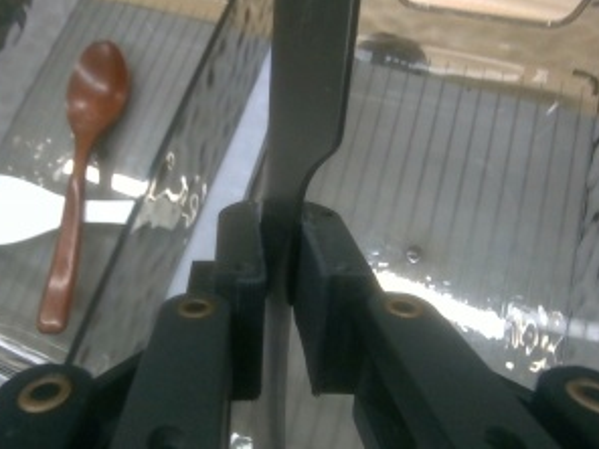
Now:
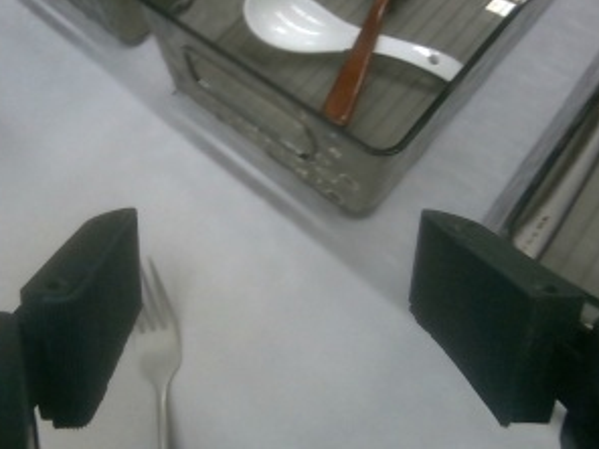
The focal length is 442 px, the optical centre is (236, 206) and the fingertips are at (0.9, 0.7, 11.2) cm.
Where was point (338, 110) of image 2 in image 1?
[53, 311]
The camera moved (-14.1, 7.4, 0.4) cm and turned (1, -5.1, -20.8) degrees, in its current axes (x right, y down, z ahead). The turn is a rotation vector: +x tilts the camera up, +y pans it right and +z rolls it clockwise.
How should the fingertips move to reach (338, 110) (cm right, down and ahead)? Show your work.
In image 1: (53, 311)
Lens distortion: small
With the camera's turn undone = (53, 311) rotated by (-1, 5.1, 20.8) degrees = (71, 252)
Parallax in x = 71 - 338 = -267 px
Pixels from centre = 71 - 236 = -165 px
Depth = (focal length * move right - pixels from centre * move ahead) / parallax = (442 * (-14.1) - (-165) * 0.4) / (-267) = (-6232.2 - (-66)) / (-267) = -6166.2 / (-267) = 23.1 cm
Right of the camera = (x - centre x) * depth / focal length = (338 - 236) * 23.1 / 442 = 5.3 cm
Down from the camera = (y - centre y) * depth / focal length = (110 - 206) * 23.1 / 442 = -5.0 cm
From the fingertips = (right, down, depth) - fingertips = (5.3, -5.0, 23.1) - (0.9, 0.7, 11.2) = (4.4, -5.7, 11.9) cm
Between the fingers? no
